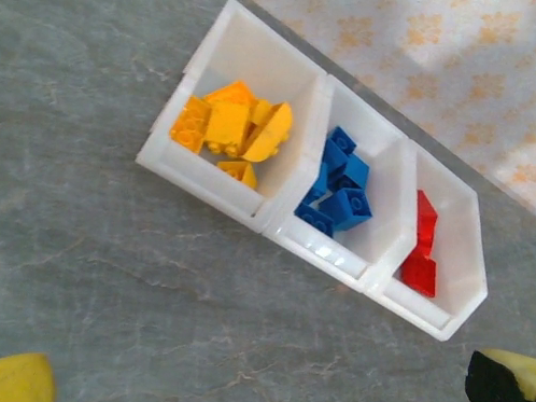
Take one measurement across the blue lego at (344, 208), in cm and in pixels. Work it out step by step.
True size ≈ 4.4 cm
Edge pixels: (329, 217), (366, 198)
Size in pixels = √((366 − 329)² + (217 − 198)²) = 42 px
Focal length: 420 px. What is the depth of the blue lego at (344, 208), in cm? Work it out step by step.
Distance from the camera = focal length × true size ÷ size in pixels = 420 × 4.4 ÷ 42 = 44.0 cm
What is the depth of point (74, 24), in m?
0.379
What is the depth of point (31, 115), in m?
0.321
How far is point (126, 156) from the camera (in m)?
0.353
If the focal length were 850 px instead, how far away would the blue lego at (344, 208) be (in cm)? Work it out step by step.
Distance from the camera = focal length × true size ÷ size in pixels = 850 × 4.4 ÷ 42 = 89.0 cm
